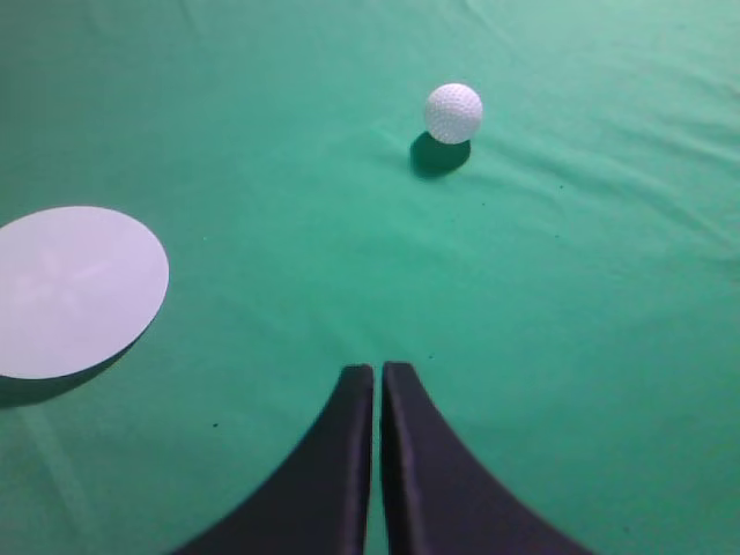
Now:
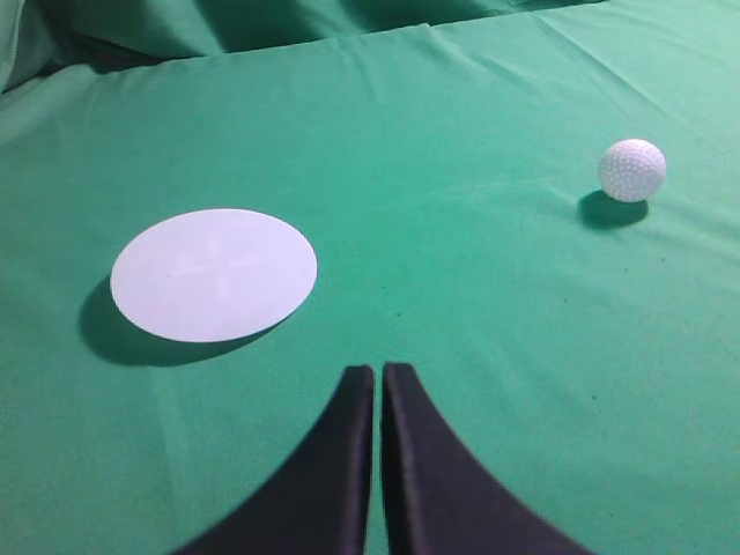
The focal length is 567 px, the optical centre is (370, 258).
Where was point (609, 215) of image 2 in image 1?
[437, 160]
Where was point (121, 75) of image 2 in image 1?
out of view
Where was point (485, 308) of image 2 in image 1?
[335, 282]
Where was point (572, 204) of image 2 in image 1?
[404, 151]
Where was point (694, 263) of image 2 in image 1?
[508, 204]
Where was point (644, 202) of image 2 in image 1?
[467, 142]
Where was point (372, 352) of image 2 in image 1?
[238, 349]
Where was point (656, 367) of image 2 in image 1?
[478, 317]
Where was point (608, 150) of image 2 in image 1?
[431, 97]
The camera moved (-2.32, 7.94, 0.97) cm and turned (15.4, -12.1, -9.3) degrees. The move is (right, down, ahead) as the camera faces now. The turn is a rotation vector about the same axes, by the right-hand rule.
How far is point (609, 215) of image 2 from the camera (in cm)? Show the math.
Same point in image 1: (437, 160)
Lens distortion: small
With the camera's turn undone = (437, 160) rotated by (-15.4, 12.1, 9.3) degrees = (566, 335)
Disparity in y = 335 − 215 = 120 px
Pixels from centre = 335 − 258 = 77 px
Depth = (focal length × move down − pixels from centre × move ahead) ÷ disparity = (567 × 7.94 − 77 × 0.97) ÷ 120 = (4501.98 − 74.69) ÷ 120 = 4427.29 ÷ 120 = 36.9 cm
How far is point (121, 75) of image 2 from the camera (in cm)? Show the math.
Same point in image 1: out of view, so can't triangulate
Estimated depth ≈ 63.6 cm
